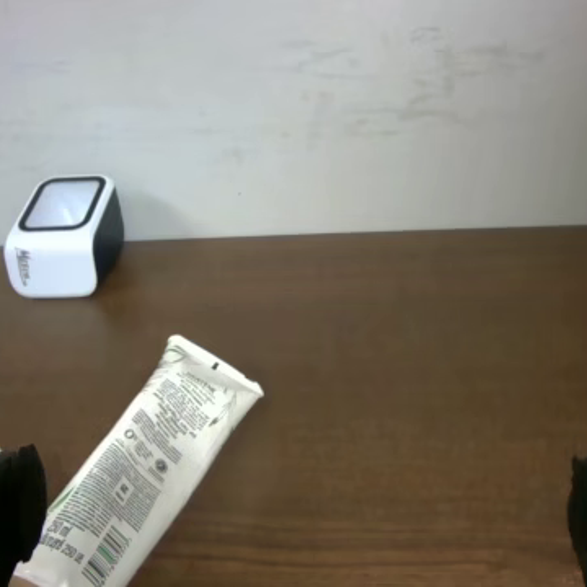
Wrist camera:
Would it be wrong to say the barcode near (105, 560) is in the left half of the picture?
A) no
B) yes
A
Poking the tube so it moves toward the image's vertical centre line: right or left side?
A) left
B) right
A
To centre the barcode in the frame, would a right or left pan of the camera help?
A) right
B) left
B
